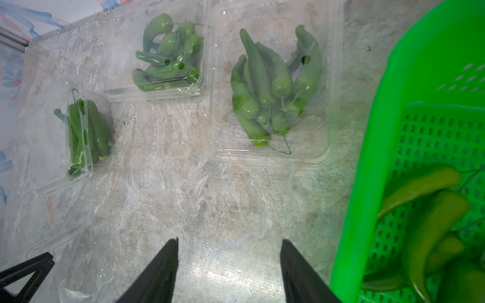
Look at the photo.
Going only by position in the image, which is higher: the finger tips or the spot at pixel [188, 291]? the finger tips
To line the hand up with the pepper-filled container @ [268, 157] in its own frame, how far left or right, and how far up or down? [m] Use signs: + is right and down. (+0.045, +0.022)
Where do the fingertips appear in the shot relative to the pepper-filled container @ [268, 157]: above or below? below
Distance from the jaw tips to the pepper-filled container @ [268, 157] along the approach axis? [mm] 141
